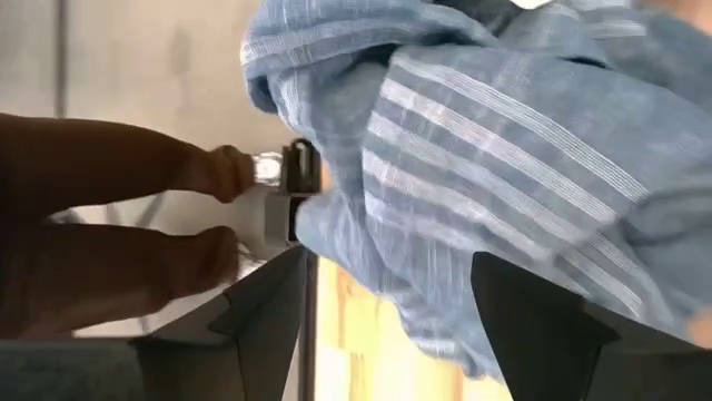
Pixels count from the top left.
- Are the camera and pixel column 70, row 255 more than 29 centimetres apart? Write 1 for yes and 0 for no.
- 1
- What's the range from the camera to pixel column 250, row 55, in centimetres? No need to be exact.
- 19 centimetres.
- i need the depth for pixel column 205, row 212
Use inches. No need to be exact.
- 51 inches.
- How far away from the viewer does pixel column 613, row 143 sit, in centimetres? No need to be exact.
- 15 centimetres.
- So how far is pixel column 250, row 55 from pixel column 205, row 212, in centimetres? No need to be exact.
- 121 centimetres.
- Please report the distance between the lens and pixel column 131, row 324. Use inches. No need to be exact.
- 57 inches.
